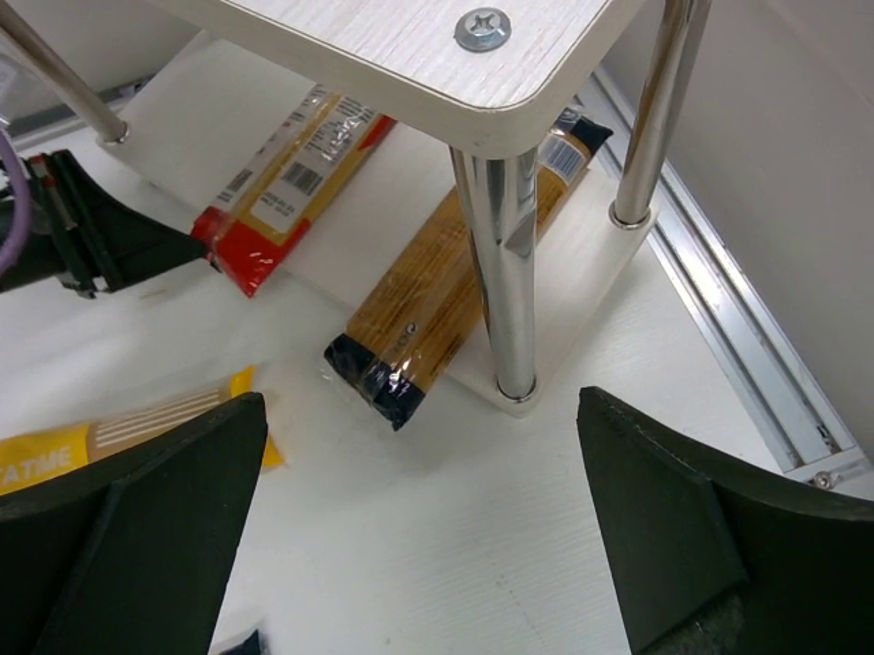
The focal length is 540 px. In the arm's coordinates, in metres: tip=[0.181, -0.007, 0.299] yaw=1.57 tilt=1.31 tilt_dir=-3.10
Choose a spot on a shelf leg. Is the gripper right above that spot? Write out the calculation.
Shelf leg: at (684, 19)
Spot straight below the gripper: (492, 514)
Gap right in the image ≈ 0.114 m
Gap up in the image ≈ 0.182 m
Image right, in the arm's axes = (cos(yaw), sin(yaw)) = (cos(1.57), sin(1.57)) = (0.001, 1.000)
Image up, in the arm's axes = (-sin(yaw), cos(yaw)) = (-1.000, 0.001)
Move = gap right × image right + gap up × image up = 0.114 × (0.001, 1.000) + 0.182 × (-1.000, 0.001) = (-0.182, 0.114) m
Target = tip + move = (0.181, -0.007) + (-0.182, 0.114) = (-0.001, 0.107) m
Length of the move = √((-0.182)² + 0.114²) = 0.215 m
Lined up (within 0.02 m)? 0.215 ≥ 0.02, so no
